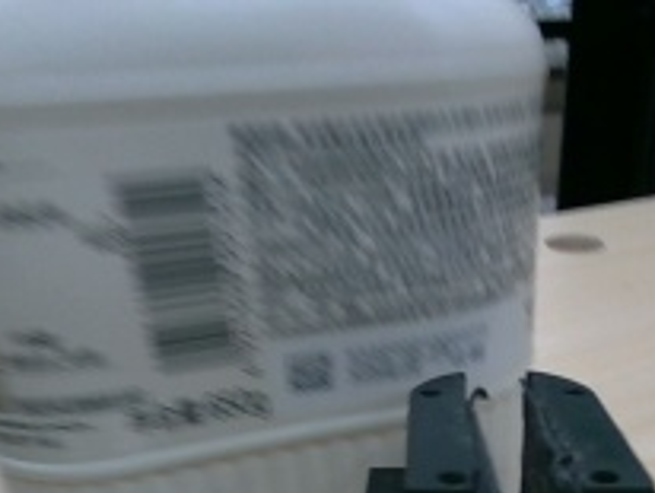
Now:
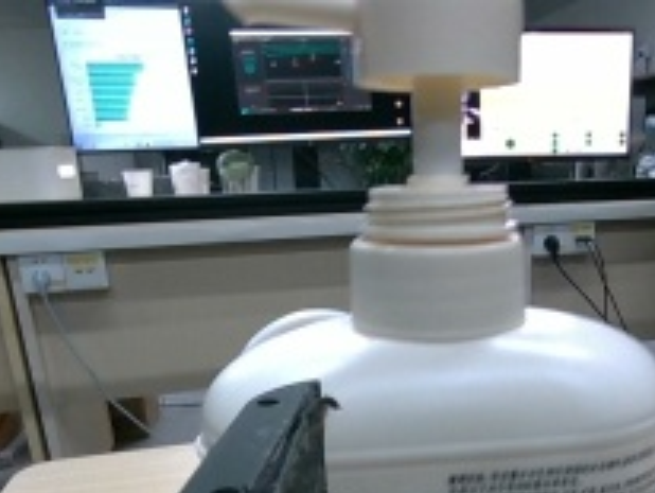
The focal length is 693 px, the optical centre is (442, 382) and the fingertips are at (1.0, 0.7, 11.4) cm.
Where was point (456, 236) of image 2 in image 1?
out of view
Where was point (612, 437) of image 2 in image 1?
[464, 74]
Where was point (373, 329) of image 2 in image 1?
out of view
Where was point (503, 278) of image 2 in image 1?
out of view
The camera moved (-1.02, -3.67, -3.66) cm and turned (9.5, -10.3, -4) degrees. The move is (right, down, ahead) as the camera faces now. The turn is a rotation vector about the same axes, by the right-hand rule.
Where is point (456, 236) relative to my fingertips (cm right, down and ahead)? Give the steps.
Match in image 1: out of view, so can't triangulate
Estimated depth ≈ 13.2 cm
Right of the camera = (x - centre x) · depth / focal length = (456 - 442) · 13.2 / 693 = 0.3 cm
Down from the camera = (y - centre y) · depth / focal length = (236 - 382) · 13.2 / 693 = -2.8 cm
Offset = (right, down, depth) - fingertips = (0.3, -2.8, 13.2) - (1.0, 0.7, 11.4) = (-0.7, -3.5, 1.8) cm
If I closed now, would that point be between the fingertips? no
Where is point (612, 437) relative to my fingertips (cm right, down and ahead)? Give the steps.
Match in image 1: (464, 74)
Lens distortion: small
Corrected for the turn = (464, 74) rotated by (-9.5, 10.3, 4) degrees = (603, 204)
Shift in y = 204 - 437 = -233 px
Pixels from centre = 204 - 382 = -178 px
Depth = (focal length · move down - pixels from centre · move ahead) / shift = (693 · (-3.67) - (-178) · (-3.66)) / (-233) = (-2543.31 - 651.48) / (-233) = -3194.79 / (-233) = 13.7 cm
Right of the camera = (x - centre x) · depth / focal length = (612 - 442) · 13.7 / 693 = 3.4 cm
Down from the camera = (y - centre y) · depth / focal length = (437 - 382) · 13.7 / 693 = 1.1 cm
Offset = (right, down, depth) - fingertips = (3.4, 1.1, 13.7) - (1.0, 0.7, 11.4) = (2.4, 0.4, 2.3) cm
If I closed now, would that point be between the fingertips? no
